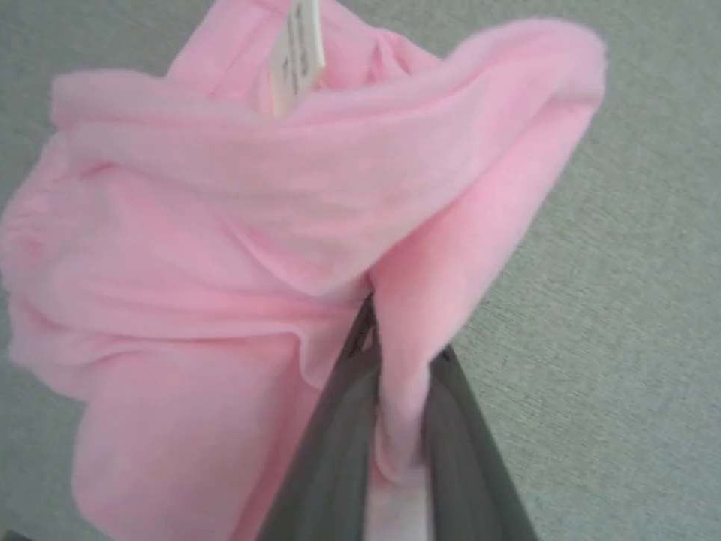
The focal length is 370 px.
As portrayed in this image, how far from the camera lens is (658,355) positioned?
0.477 ft

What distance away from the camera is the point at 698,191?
153 millimetres

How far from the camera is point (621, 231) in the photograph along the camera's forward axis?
14.9 cm

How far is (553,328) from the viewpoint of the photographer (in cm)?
14.4

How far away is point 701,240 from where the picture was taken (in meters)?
0.151

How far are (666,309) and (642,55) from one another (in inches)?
4.52

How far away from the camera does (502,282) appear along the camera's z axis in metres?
0.145

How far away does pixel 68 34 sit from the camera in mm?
141

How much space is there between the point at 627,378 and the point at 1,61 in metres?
0.273

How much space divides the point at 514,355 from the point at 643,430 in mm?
64

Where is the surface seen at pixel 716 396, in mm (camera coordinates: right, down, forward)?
(152, 54, 146)

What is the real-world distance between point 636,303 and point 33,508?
0.860 ft

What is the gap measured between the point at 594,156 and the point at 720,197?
6.5 cm

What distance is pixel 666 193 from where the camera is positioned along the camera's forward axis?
15.2 cm

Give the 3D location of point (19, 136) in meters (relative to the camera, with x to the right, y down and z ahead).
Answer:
(-0.124, -0.049, 0.137)

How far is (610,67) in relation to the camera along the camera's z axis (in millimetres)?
155

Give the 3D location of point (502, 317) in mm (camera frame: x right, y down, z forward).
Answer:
(56, 19, 144)

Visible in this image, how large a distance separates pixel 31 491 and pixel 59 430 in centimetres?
2.7
